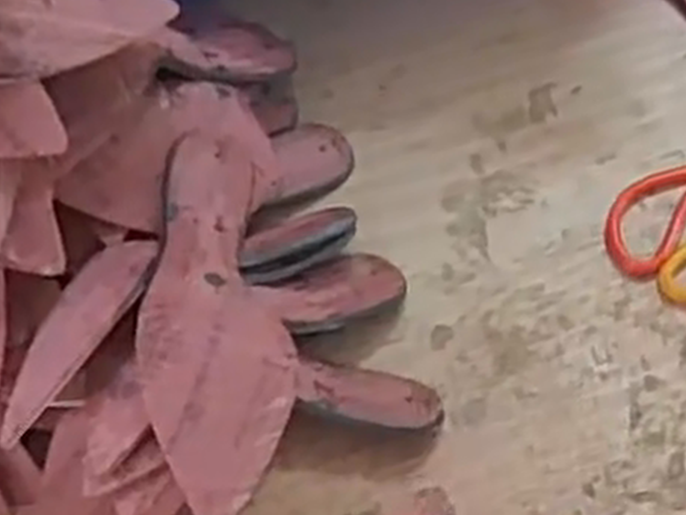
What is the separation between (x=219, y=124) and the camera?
76.0 centimetres

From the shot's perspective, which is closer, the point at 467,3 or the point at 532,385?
the point at 532,385

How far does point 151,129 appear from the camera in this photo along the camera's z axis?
741 mm

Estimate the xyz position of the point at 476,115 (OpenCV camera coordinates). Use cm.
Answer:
(10.0, -10.6, 86.8)

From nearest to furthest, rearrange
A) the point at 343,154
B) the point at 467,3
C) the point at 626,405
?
the point at 626,405, the point at 343,154, the point at 467,3

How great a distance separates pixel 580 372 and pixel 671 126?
0.734 feet

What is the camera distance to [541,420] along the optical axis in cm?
73.7

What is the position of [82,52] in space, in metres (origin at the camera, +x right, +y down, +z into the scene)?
(-0.138, -0.110, 0.662)

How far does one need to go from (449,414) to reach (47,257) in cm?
26.0

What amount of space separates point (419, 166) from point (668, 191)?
0.594 feet

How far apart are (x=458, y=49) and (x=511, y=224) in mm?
169

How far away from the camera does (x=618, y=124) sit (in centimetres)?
86.2

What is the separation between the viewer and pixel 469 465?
0.727m

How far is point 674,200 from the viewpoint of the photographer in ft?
2.654

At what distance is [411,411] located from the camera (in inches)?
28.19

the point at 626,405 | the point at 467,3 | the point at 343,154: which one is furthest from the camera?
the point at 467,3

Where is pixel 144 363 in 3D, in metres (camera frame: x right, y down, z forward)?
(-0.102, 0.056, 0.628)

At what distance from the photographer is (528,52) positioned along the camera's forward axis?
89.3cm

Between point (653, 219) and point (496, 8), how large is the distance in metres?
0.228

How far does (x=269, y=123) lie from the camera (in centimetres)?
85.9

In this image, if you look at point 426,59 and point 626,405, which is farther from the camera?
point 426,59

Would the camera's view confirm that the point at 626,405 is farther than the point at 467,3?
No
